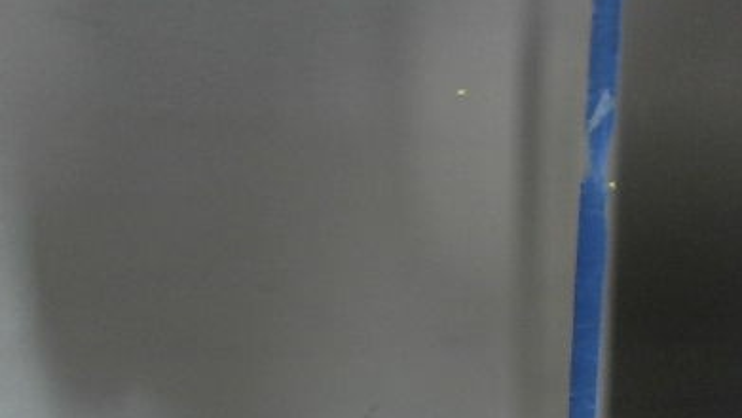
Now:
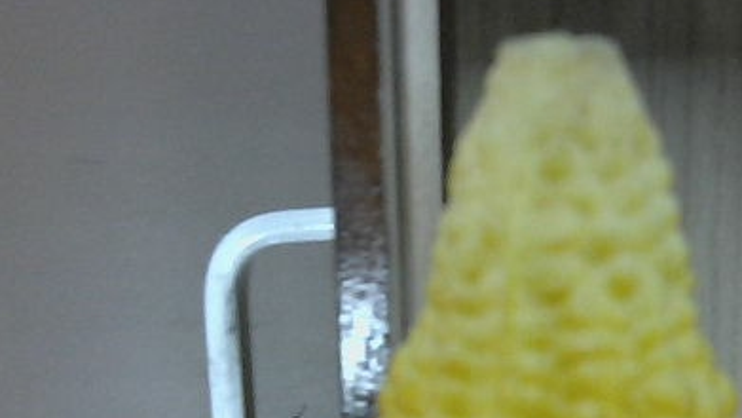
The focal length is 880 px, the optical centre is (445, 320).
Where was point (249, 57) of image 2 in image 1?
out of view
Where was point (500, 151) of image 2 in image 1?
out of view
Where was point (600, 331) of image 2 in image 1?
out of view
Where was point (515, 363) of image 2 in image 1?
out of view
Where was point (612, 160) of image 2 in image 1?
out of view
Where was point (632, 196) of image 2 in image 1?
out of view
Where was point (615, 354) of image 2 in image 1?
out of view
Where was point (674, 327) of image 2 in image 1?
out of view
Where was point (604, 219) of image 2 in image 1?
out of view
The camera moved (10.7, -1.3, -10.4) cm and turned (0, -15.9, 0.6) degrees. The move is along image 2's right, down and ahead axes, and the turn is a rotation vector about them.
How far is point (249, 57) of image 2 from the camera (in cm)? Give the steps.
Match in image 1: out of view, so can't triangulate
Depth ≈ 33.7 cm
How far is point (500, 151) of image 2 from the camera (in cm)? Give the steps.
Match in image 1: out of view, so can't triangulate
Depth ≈ 10.4 cm
